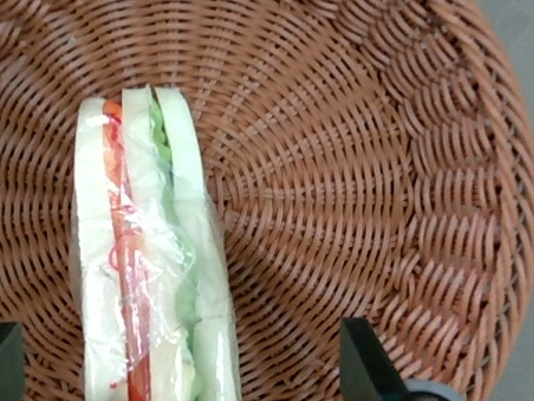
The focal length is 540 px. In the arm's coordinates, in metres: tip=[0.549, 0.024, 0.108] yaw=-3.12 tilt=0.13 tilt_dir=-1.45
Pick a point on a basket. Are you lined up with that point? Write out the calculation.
Basket: pixel (344, 77)
Going straight down, the gripper lands at: (181, 288)
Error right in the image ≈ 0.073 m
Error up in the image ≈ 0.073 m
Image right, in the arm's axes = (cos(yaw), sin(yaw)) = (cos(-3.12), sin(-3.12)) = (-1.000, -0.022)
Image up, in the arm's axes = (-sin(yaw), cos(yaw)) = (0.022, -1.000)
Move = error right × image right + error up × image up = 0.073 × (-1.000, -0.022) + 0.073 × (0.022, -1.000) = (-0.071, -0.075) m
New position = tip + move = (0.549, 0.024) + (-0.071, -0.075) = (0.478, -0.051) m
Distance to move = √((-0.071)² + (-0.075)²) = 0.103 m
Lined up (within 0.02 m)? 0.103 ≥ 0.02, so no
